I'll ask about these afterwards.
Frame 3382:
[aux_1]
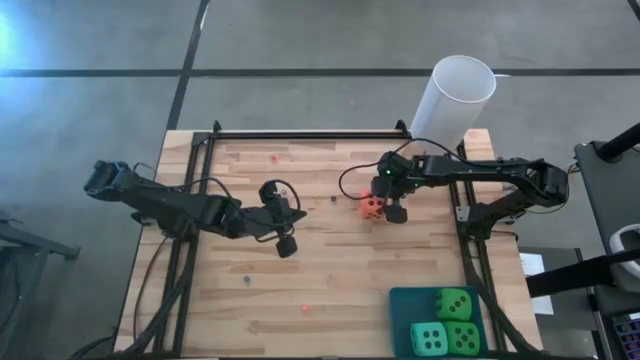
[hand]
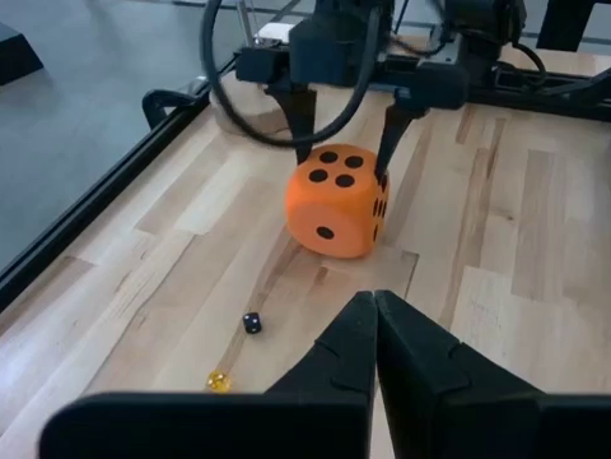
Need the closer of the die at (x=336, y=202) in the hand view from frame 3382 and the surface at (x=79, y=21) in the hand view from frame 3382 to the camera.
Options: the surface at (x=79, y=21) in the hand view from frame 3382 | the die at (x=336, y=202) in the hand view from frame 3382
the die at (x=336, y=202) in the hand view from frame 3382
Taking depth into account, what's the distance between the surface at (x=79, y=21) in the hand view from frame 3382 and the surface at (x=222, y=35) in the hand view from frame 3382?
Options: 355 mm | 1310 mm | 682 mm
1310 mm
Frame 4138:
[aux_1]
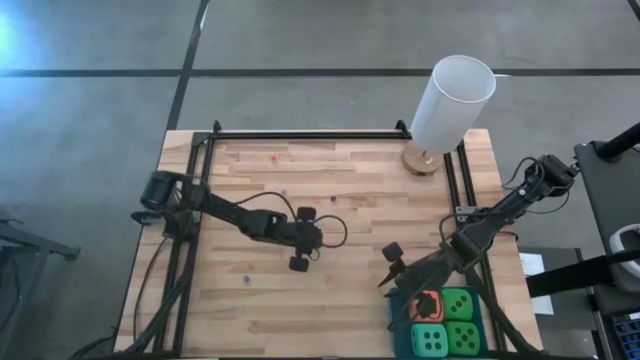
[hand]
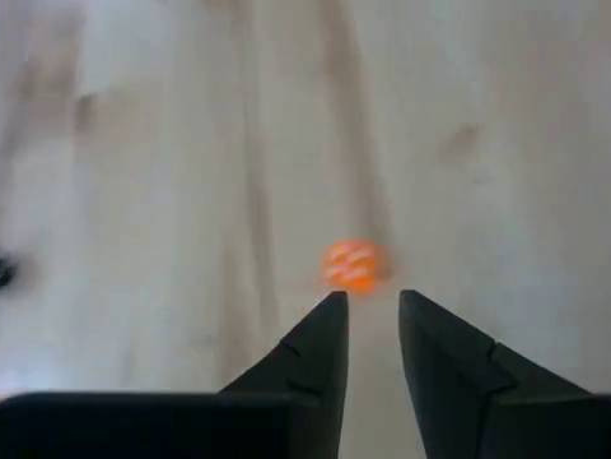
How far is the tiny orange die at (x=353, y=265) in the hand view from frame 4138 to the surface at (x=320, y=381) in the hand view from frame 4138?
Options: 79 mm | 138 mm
79 mm
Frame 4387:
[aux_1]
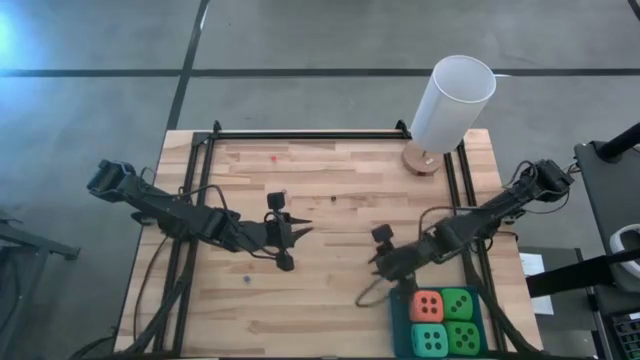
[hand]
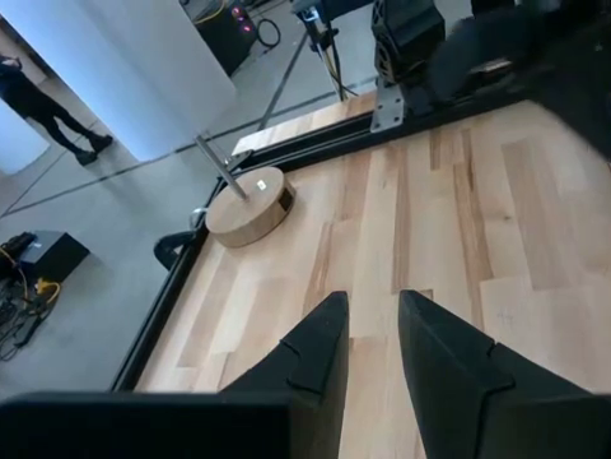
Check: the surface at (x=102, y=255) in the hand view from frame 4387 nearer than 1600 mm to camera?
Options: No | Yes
No
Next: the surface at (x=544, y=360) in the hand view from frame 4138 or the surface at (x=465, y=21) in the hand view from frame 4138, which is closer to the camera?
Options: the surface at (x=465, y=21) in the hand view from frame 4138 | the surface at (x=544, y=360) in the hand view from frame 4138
the surface at (x=544, y=360) in the hand view from frame 4138
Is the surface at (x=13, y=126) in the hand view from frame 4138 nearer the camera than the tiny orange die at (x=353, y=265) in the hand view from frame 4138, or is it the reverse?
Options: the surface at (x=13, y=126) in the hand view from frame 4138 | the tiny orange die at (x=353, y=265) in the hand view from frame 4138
the tiny orange die at (x=353, y=265) in the hand view from frame 4138
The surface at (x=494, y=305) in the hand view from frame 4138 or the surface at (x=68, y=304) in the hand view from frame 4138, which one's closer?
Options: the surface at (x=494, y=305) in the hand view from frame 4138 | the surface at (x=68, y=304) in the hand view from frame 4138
the surface at (x=494, y=305) in the hand view from frame 4138
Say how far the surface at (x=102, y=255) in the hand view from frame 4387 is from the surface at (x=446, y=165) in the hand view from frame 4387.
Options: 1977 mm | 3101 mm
3101 mm
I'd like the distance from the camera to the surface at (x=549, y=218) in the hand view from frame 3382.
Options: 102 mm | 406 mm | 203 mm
406 mm
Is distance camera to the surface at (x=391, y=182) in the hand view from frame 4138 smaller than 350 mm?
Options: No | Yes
Yes
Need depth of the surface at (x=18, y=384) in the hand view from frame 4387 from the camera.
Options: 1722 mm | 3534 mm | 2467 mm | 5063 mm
2467 mm
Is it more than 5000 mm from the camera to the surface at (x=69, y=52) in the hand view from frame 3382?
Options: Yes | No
No
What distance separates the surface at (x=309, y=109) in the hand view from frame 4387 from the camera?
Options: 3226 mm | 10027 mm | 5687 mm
3226 mm
